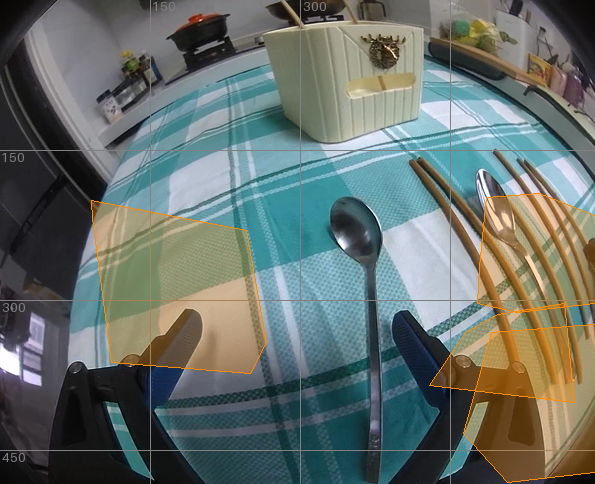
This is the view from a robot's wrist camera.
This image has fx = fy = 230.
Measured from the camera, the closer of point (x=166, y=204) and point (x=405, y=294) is point (x=405, y=294).
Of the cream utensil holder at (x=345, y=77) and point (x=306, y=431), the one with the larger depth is the cream utensil holder at (x=345, y=77).
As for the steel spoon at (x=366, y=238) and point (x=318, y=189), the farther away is point (x=318, y=189).
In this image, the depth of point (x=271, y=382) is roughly 11.4 cm.
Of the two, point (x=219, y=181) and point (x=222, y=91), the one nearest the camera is point (x=219, y=181).
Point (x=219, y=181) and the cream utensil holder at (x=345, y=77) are 16.0 cm apart.
